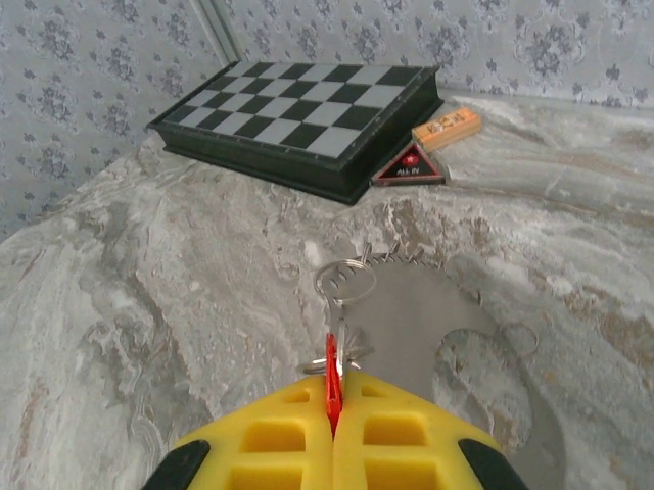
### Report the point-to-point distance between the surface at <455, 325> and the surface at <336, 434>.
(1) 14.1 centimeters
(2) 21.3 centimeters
2

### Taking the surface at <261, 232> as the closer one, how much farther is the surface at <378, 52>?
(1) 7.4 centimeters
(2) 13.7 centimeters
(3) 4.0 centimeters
2

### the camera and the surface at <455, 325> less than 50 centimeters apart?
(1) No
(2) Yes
2

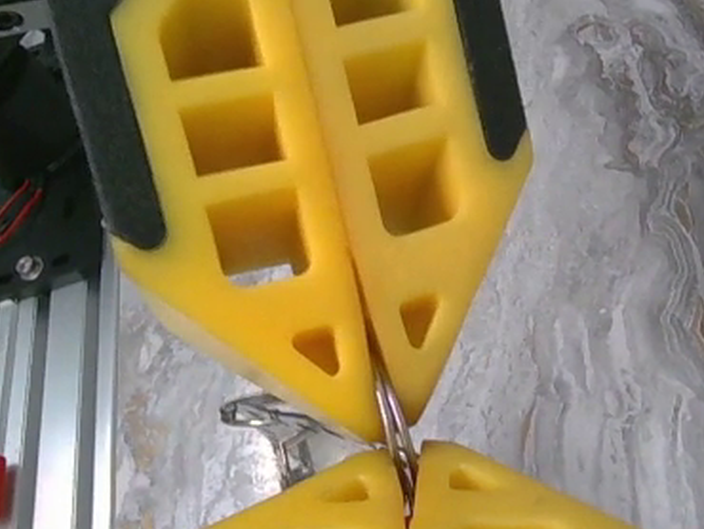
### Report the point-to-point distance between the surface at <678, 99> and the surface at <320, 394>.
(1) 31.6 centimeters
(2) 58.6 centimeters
1

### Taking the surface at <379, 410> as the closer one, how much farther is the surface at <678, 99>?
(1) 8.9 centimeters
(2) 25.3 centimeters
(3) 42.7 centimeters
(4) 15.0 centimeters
2

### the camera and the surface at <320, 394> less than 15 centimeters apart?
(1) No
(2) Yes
2

